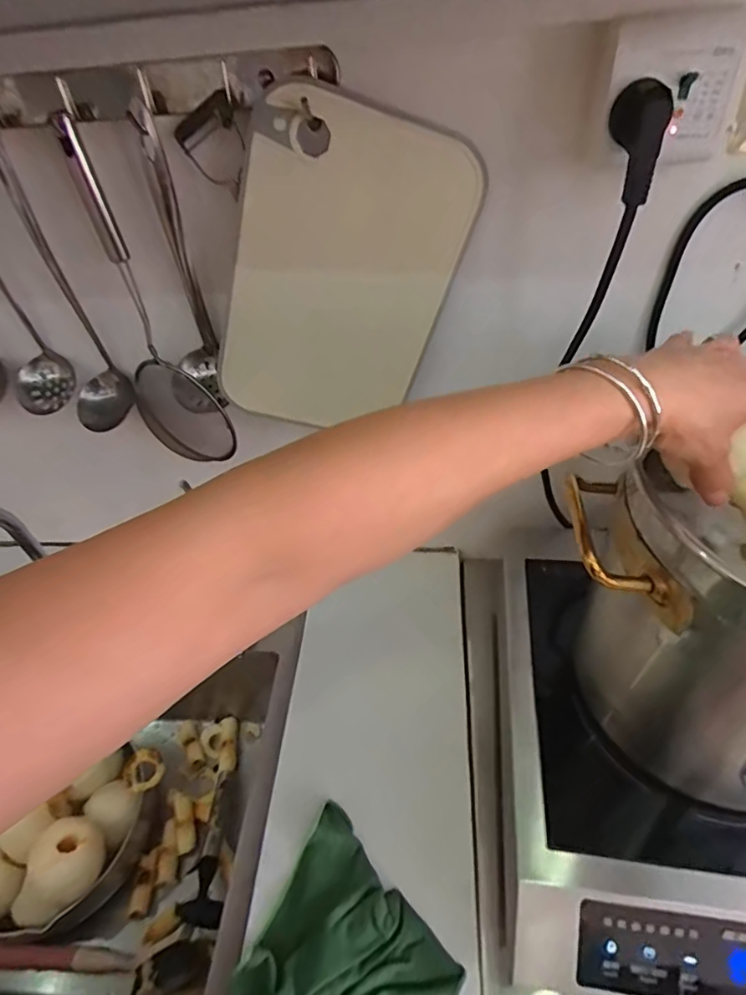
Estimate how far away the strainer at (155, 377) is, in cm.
54.5
